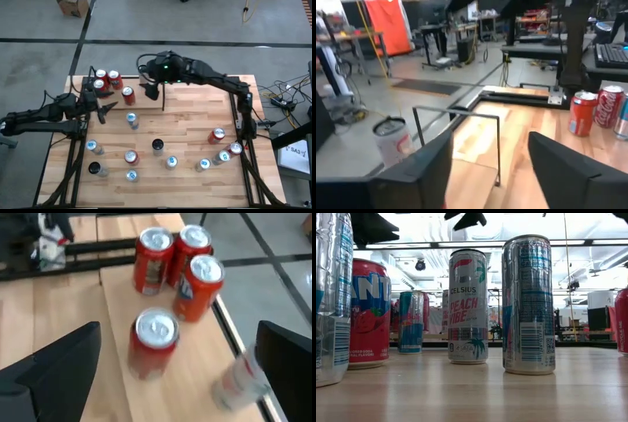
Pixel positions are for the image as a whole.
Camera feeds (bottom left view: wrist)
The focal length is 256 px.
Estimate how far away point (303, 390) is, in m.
0.08
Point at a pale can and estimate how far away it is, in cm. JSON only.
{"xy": [240, 380], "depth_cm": 31.1}
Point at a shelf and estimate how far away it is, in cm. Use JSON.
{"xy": [118, 319], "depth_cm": 45.7}
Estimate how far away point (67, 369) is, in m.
0.07
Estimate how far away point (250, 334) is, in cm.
150.9
